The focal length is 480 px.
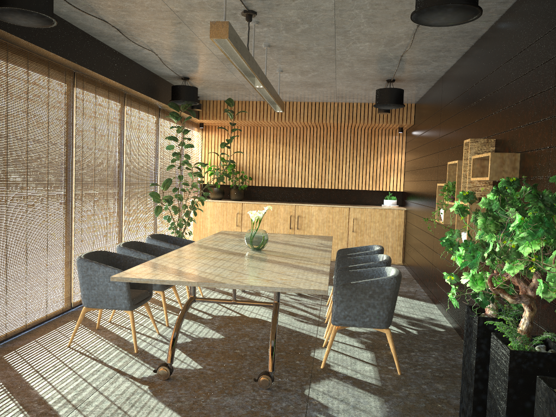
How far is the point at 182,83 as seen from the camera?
29.0 feet

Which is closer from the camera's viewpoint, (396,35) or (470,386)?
(470,386)

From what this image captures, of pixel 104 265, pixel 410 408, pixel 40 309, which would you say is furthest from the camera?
pixel 40 309

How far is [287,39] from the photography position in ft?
19.1

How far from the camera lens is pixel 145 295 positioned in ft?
17.2

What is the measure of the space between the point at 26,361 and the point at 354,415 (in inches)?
121

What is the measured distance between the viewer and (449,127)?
22.4ft

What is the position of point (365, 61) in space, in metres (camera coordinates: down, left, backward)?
(-2.06, -1.23, -6.75)

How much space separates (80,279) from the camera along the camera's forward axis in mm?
4907

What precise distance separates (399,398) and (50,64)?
16.8ft

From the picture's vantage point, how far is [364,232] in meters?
10.8

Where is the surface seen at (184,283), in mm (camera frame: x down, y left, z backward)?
(614, 766, -3962)

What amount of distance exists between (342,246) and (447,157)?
4.48m

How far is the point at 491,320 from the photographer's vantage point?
335cm

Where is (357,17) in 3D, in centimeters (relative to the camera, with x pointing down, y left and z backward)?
(-197, -82, -498)

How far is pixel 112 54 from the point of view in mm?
6530

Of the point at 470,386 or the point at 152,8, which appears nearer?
the point at 470,386

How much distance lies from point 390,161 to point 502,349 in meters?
8.80

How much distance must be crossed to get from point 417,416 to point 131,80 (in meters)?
5.90

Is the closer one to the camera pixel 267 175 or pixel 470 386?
pixel 470 386

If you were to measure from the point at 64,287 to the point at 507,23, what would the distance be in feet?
19.0

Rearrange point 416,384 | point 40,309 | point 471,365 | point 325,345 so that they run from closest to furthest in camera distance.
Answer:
point 471,365, point 416,384, point 325,345, point 40,309

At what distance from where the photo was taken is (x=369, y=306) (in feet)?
14.9
